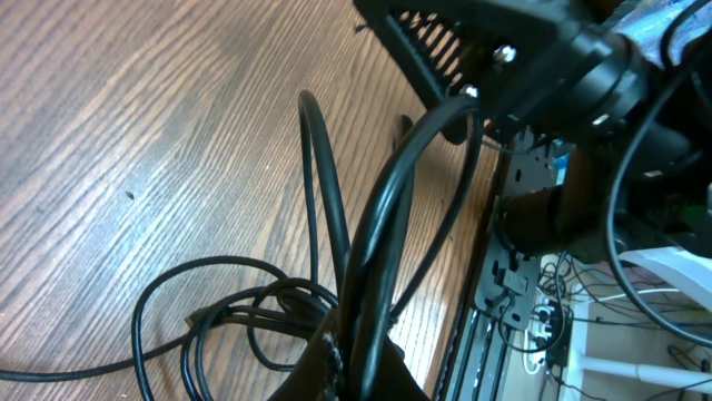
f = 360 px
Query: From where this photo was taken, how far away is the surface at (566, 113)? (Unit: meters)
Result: The surface at (566, 113) sits about 0.191 m away.
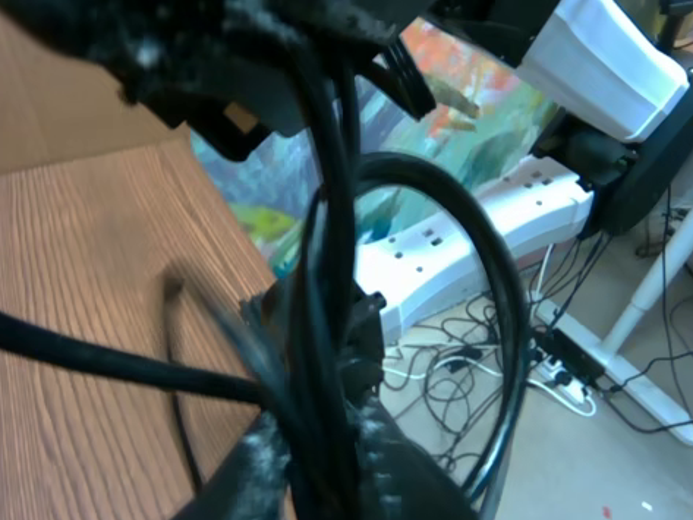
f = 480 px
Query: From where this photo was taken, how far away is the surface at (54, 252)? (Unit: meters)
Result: The surface at (54, 252) sits about 0.570 m away.
